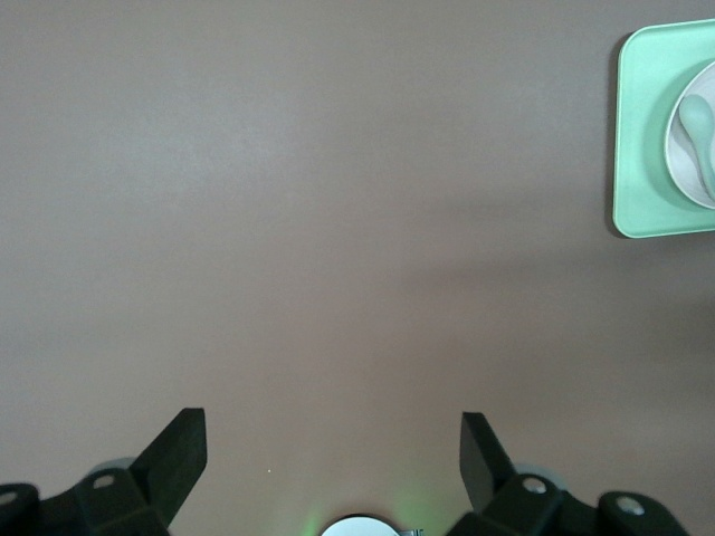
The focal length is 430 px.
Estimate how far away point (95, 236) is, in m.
0.59
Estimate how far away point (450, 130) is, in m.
0.56
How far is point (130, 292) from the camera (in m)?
0.61
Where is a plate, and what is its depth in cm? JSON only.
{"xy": [682, 159], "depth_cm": 56.5}
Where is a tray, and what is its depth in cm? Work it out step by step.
Position in the image: (664, 56)
Opposite edges: (664, 25), (664, 235)
Apparent size = 235 - 25 = 210 px
Actual size ≈ 26.5 cm
Depth = focal length · actual size / apparent size = 430 · 26.5 / 210 = 54.3 cm
